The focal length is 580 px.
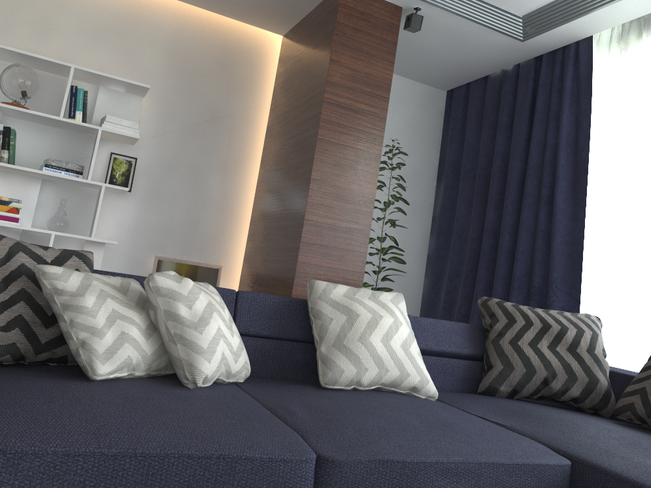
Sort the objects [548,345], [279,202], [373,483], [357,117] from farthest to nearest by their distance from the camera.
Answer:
1. [279,202]
2. [357,117]
3. [548,345]
4. [373,483]

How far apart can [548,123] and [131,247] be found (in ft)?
10.0

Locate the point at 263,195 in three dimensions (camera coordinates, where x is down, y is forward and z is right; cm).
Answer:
(-36, 417, -45)

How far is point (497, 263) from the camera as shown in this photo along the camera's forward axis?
416 cm

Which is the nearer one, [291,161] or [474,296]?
[291,161]

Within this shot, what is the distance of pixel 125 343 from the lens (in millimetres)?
1697

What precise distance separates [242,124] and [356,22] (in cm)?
131

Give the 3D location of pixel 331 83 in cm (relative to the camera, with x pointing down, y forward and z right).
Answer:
(-98, 348, 4)

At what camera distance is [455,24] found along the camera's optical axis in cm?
383

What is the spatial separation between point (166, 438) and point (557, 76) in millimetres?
3686

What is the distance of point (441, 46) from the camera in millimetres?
4209

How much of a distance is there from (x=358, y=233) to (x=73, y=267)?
196cm

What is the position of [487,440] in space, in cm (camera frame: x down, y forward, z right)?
(57, 175, 47)

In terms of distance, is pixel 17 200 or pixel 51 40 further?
pixel 51 40

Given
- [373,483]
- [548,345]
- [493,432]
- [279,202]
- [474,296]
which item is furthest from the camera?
[474,296]

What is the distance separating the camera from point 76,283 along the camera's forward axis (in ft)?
5.74

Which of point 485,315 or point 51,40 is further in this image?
point 51,40

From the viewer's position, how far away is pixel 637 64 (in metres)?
3.53

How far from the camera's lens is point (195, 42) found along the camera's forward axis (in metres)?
4.28

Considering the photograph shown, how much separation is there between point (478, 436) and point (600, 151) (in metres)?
2.54

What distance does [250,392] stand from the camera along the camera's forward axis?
1941 millimetres

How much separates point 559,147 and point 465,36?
1.02m

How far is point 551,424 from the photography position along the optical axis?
2.06 m
